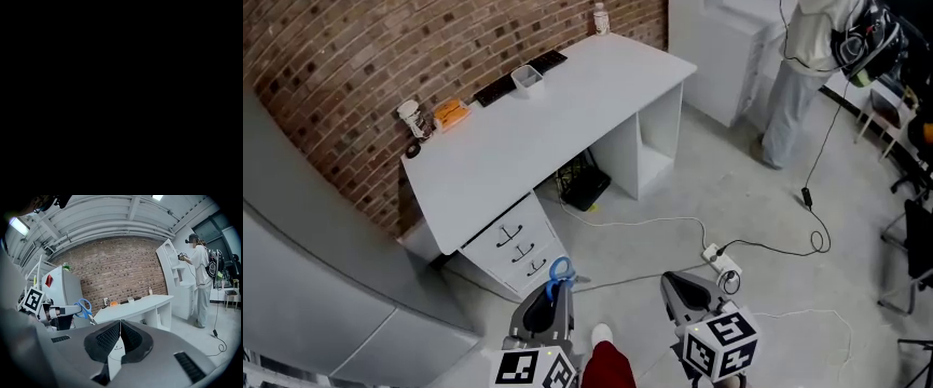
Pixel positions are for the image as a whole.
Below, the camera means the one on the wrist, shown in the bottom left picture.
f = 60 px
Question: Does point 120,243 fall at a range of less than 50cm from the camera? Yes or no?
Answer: no

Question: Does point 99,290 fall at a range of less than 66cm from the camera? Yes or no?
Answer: no

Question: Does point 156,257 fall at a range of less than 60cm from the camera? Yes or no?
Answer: no

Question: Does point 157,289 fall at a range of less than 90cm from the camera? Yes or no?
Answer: no

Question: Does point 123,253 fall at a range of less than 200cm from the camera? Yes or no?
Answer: yes

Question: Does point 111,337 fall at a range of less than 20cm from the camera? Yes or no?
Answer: yes

